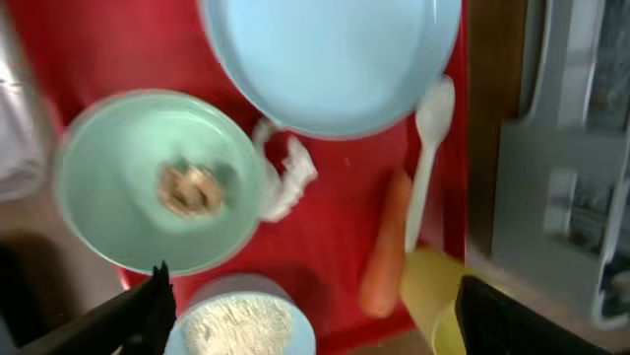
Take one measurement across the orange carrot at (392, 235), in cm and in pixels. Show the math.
Real span ≈ 12.7 cm
Opposite edges: (373, 315), (408, 176)
Span in pixels = √((408 - 373)² + (315 - 176)²) = 143 px
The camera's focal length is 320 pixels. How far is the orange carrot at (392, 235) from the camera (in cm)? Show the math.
Depth = focal length · real span / span in pixels = 320 · 12.7 / 143 = 28.4 cm
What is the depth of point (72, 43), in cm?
20.2
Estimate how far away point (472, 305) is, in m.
0.086
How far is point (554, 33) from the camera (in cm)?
23.7
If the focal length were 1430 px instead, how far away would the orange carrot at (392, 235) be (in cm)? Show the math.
Depth = focal length · real span / span in pixels = 1430 · 12.7 / 143 = 127.0 cm
